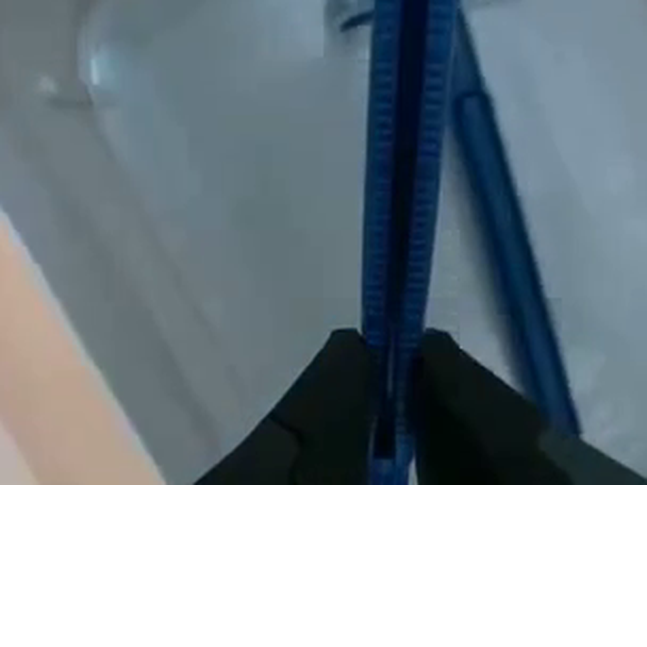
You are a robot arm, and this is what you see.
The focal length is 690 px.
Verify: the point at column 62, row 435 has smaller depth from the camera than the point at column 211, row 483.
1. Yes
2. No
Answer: 2. No
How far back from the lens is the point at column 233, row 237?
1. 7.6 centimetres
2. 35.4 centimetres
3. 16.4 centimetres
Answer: 3. 16.4 centimetres
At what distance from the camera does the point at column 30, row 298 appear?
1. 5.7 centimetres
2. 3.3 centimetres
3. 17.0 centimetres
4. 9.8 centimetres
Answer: 3. 17.0 centimetres
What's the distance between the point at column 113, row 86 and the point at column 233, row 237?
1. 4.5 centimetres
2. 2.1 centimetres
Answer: 1. 4.5 centimetres
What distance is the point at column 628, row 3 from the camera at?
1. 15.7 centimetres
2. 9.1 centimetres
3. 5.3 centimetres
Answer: 1. 15.7 centimetres
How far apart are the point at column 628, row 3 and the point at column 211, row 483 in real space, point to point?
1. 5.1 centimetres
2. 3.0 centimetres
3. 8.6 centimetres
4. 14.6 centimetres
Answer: 4. 14.6 centimetres
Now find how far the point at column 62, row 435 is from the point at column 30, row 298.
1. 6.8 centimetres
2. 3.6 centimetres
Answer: 2. 3.6 centimetres
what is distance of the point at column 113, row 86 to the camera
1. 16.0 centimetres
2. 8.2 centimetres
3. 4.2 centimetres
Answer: 1. 16.0 centimetres
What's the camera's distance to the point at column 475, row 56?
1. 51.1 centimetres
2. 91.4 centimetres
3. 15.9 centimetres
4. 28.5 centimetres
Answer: 3. 15.9 centimetres
